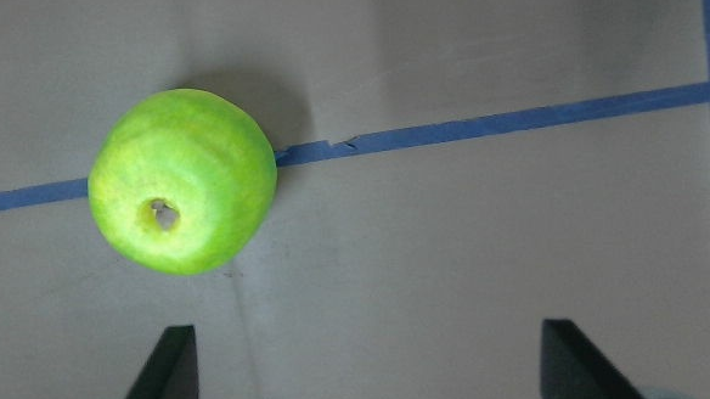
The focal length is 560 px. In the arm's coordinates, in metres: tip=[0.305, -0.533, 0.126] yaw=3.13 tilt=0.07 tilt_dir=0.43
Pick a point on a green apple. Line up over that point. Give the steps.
Green apple: pixel (184, 180)
Where the gripper would land: (364, 215)
Error right in the image: about -0.071 m
Error up in the image: about 0.032 m
Image right, in the arm's axes = (cos(yaw), sin(yaw)) = (cos(3.13), sin(3.13)) = (-1.000, 0.012)
Image up, in the arm's axes = (-sin(yaw), cos(yaw)) = (-0.012, -1.000)
Move = error right * image right + error up * image up = -0.071 * (-1.000, 0.012) + 0.032 * (-0.012, -1.000) = (0.071, -0.033) m
New position = tip + move = (0.305, -0.533) + (0.071, -0.033) = (0.376, -0.566) m
Length of the move = sqrt(0.071^2 + (-0.033)^2) = 0.078 m
Lined up before the move (within 0.02 m)? 0.078 >= 0.02, so no
